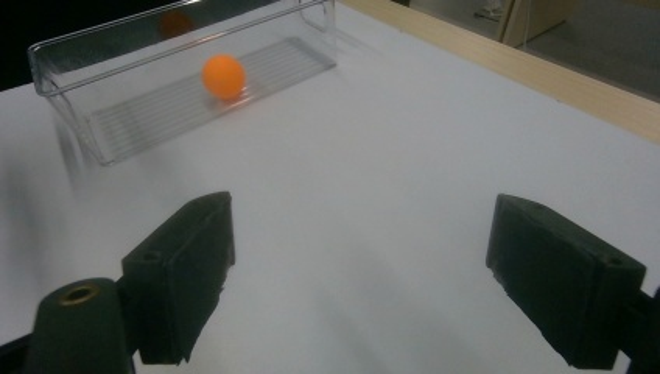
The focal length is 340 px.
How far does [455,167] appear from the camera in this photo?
0.860ft

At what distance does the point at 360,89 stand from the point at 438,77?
0.270ft

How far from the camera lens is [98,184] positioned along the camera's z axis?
273 millimetres

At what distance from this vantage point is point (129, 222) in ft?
0.808

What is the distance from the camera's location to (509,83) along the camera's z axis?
1.090ft

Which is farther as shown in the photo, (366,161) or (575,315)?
(366,161)

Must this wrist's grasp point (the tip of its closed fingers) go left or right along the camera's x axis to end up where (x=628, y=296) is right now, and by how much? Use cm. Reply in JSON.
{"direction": "right", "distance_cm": 4.8}

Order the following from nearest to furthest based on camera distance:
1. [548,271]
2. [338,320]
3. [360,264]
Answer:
[548,271]
[338,320]
[360,264]

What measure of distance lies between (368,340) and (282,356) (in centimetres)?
4.7

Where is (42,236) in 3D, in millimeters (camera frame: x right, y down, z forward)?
(-207, 35, 242)

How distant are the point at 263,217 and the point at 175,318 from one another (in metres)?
0.177

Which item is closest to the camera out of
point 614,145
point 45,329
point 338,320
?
point 45,329

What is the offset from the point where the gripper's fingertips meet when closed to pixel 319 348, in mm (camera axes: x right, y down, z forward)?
(-14, 78, 69)

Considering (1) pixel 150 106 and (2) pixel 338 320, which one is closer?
(2) pixel 338 320

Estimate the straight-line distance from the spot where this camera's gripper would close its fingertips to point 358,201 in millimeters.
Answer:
134

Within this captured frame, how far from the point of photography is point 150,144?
0.301 metres

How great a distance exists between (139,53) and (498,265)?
14.52 inches

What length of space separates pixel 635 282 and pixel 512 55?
42.2 cm

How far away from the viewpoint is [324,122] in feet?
1.012

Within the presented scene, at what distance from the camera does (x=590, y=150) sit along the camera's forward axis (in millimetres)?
265

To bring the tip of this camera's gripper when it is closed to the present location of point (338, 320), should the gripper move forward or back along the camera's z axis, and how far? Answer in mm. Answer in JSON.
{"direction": "forward", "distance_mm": 78}

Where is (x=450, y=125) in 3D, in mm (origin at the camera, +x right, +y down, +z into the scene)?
(107, -55, 295)

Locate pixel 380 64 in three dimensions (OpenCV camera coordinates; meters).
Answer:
(0.057, -0.134, 0.367)

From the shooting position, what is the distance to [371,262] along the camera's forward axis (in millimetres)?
213

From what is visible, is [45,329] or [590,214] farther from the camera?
[590,214]

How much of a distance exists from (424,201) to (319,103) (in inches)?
5.76

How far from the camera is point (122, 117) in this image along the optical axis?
0.273 meters
